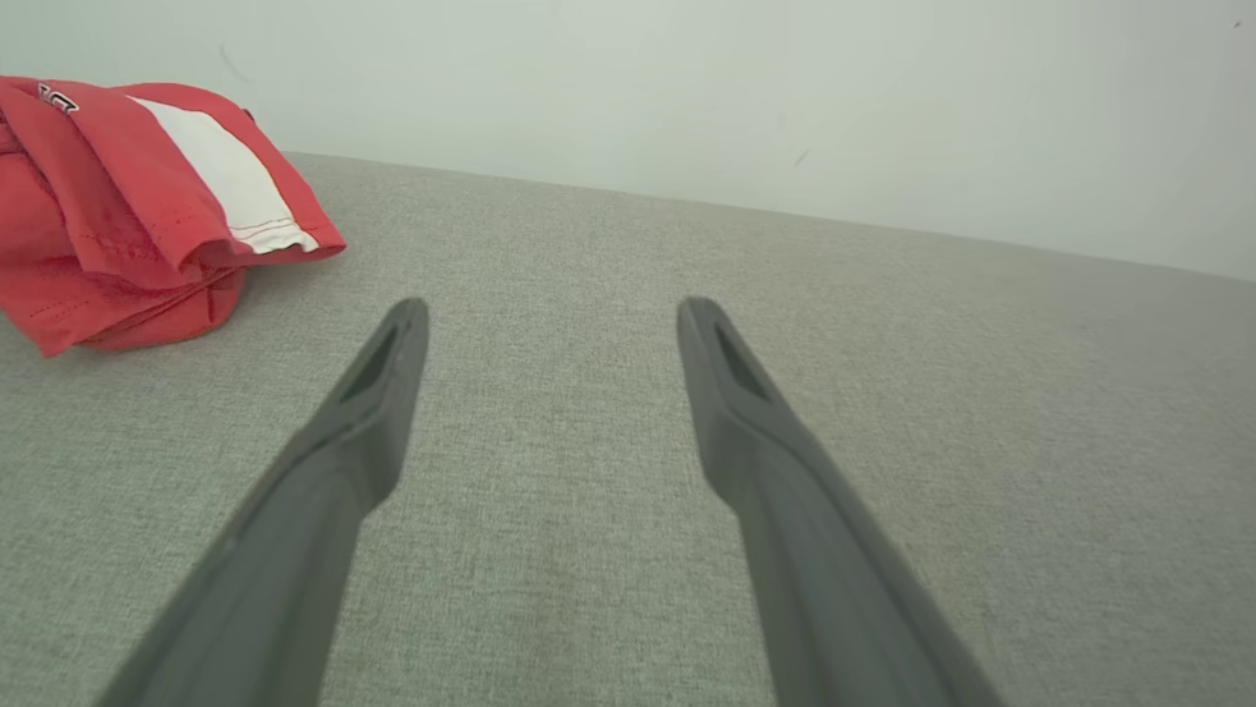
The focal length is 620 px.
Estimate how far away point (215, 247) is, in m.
0.259
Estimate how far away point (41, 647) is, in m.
0.176
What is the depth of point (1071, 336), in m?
0.360
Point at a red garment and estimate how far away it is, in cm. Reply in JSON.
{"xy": [81, 201], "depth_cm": 23.6}
